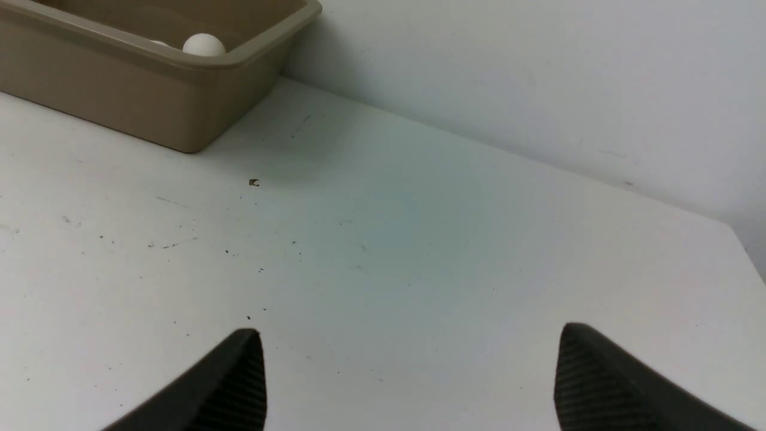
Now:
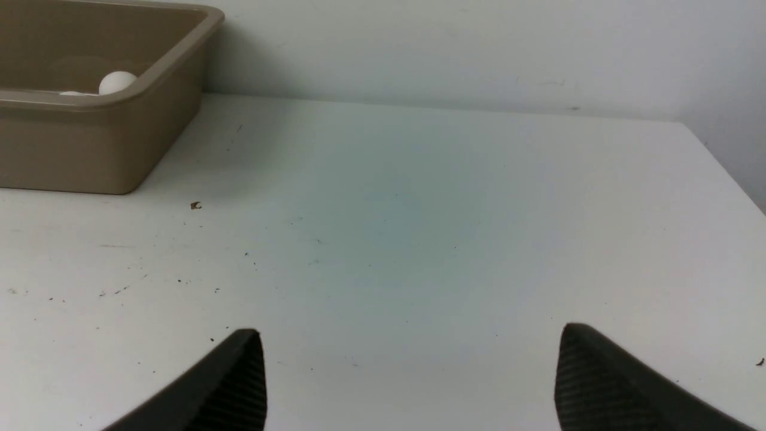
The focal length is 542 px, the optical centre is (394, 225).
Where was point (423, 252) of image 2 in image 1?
[460, 286]
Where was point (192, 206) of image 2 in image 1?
[251, 182]
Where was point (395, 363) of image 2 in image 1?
[417, 387]
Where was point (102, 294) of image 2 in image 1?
[150, 245]
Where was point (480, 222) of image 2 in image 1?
[520, 270]
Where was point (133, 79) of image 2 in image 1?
[221, 46]
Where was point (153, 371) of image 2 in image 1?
[186, 333]
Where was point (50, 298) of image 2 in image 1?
[101, 235]
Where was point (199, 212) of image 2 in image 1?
[256, 189]
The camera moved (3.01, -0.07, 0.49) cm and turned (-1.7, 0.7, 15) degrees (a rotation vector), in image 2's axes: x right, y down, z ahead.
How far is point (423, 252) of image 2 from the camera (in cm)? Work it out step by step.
Same point in image 1: (460, 286)
Lens distortion: small
Without the rotation = (460, 286) rotated by (1.7, -0.7, -15) degrees = (465, 252)
Parallax in x = 465 - 423 = 42 px
Pixels from centre = 465 - 394 = 71 px
Depth = (focal length * move right - pixels from centre * move ahead) / parallax = (542 * 3.01 - 71 * 0.49) / 42 = (1631.42 - 34.79) / 42 = 1596.63 / 42 = 38.0 cm
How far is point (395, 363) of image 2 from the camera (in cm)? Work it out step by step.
Same point in image 1: (417, 387)
Lens distortion: small
Without the rotation = (417, 387) rotated by (1.7, -0.7, -15) degrees = (449, 359)
Parallax in x = 449 - 395 = 54 px
Pixels from centre = 449 - 394 = 55 px
Depth = (focal length * move right - pixels from centre * move ahead) / parallax = (542 * 3.01 - 55 * 0.49) / 54 = (1631.42 - 26.95) / 54 = 1604.47 / 54 = 29.7 cm
